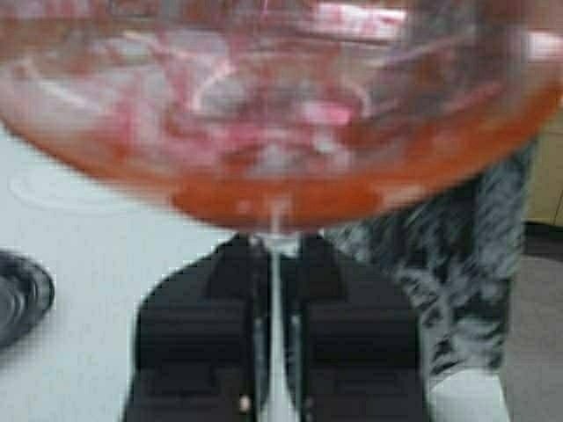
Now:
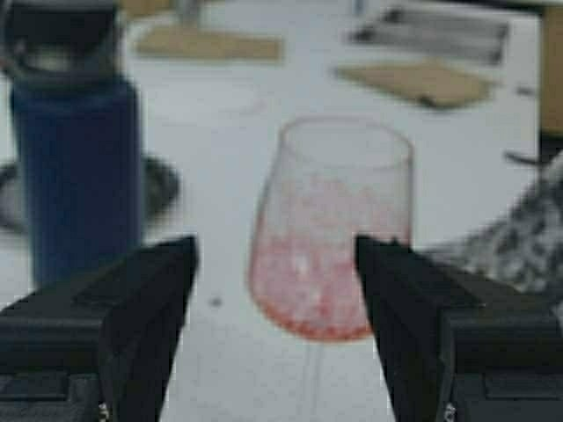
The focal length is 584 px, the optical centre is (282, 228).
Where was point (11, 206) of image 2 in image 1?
out of view
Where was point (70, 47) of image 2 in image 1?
out of view
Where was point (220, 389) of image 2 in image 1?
out of view
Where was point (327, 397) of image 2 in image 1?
out of view
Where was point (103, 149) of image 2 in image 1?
out of view
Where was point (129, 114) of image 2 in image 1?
out of view
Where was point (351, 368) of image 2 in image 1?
out of view
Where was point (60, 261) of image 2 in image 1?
out of view
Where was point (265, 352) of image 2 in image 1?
out of view
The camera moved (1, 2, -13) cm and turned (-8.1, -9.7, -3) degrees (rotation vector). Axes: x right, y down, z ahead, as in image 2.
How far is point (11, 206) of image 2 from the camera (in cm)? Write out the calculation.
Match in image 1: out of view, so can't triangulate
Depth by eye ≈ 60.9 cm
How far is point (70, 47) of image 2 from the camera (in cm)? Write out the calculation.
Match in image 1: out of view, so can't triangulate
Depth by eye ≈ 37.5 cm
